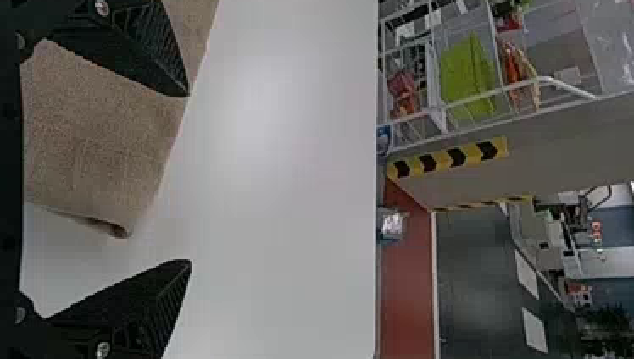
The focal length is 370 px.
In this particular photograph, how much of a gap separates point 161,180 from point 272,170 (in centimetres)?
14.4

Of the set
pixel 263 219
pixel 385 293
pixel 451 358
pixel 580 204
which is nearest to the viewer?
pixel 263 219

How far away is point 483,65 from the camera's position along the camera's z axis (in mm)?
1727

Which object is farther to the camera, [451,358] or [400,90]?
[451,358]

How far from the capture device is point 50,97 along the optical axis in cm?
27.2

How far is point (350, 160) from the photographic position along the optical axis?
23.65 inches

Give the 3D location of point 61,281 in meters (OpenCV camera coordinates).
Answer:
(-0.176, 0.071, 0.260)

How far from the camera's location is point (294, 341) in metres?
0.423

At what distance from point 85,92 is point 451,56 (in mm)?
1745

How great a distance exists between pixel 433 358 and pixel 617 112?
6.493 feet

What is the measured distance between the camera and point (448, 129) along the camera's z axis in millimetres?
2327

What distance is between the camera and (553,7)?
6.669ft

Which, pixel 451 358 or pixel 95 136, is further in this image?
pixel 451 358

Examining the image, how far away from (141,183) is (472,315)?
3.878 meters

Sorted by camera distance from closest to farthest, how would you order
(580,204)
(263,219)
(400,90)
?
(263,219), (400,90), (580,204)

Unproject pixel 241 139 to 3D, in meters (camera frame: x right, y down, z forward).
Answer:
(-0.085, -0.045, 0.418)

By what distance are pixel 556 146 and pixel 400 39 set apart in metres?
1.414

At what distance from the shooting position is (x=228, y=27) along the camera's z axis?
0.434m

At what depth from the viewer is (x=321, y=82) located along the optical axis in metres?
0.576

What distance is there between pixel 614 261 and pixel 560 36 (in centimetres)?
962.3

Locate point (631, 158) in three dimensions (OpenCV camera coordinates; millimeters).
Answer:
(1838, -123, 2060)

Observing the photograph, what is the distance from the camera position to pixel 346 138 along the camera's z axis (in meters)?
0.604

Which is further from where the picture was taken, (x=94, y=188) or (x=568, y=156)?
(x=568, y=156)
